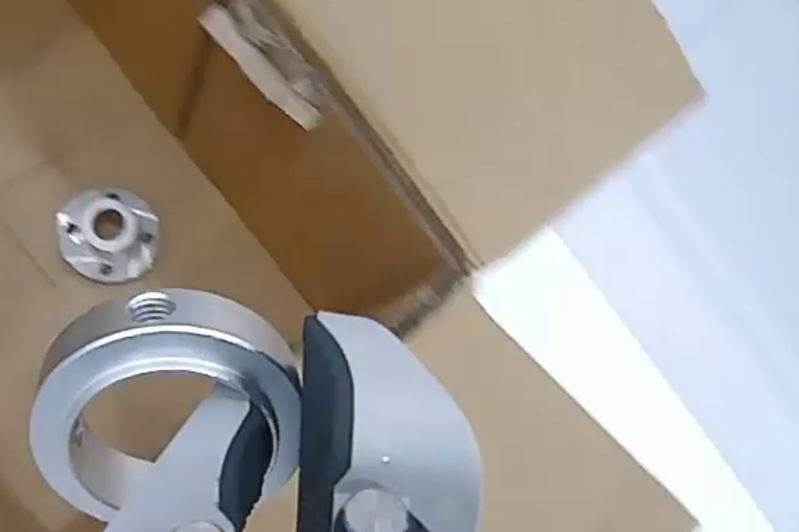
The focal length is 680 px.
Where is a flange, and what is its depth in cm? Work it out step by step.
Position in the image: (110, 237)
Opposite edges: (56, 241), (160, 233)
Apparent span = √((160 − 56)² + (241 − 233)²) = 104 px
Physical span ≈ 5.5 cm
Distance from the camera = focal length × physical span / apparent span = 680 × 5.5 / 104 = 36.0 cm
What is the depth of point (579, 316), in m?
0.47
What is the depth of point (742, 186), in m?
1.39
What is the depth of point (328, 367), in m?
0.11
